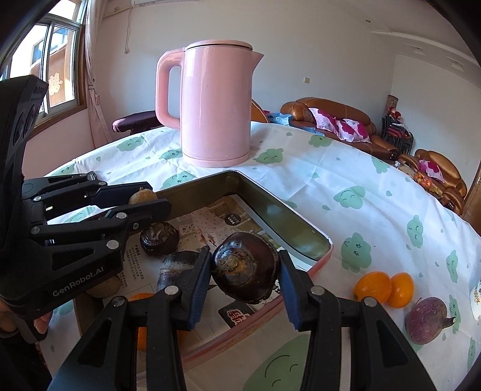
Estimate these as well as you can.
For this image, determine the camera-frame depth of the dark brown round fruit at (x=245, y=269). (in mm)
100

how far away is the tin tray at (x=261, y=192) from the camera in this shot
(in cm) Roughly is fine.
20

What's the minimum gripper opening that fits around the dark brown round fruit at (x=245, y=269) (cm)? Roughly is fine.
4

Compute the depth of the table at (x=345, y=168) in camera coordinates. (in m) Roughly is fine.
0.30

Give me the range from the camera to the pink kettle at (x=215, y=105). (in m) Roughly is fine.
0.27

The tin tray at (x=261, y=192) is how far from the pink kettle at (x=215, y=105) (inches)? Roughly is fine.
7

